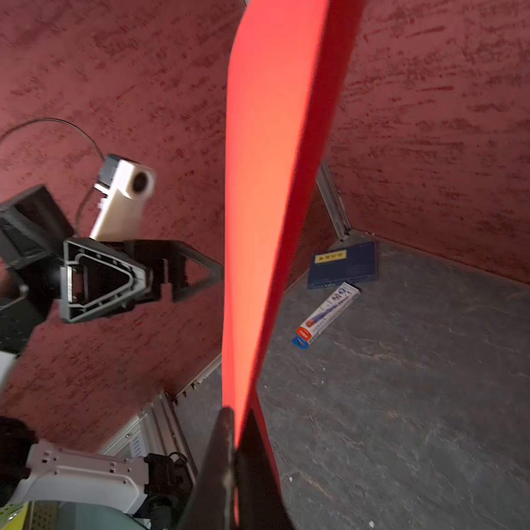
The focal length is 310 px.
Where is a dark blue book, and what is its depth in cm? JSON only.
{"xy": [348, 264], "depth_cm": 86.0}
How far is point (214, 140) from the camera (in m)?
0.759
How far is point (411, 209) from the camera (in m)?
0.743
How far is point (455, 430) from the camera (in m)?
0.499
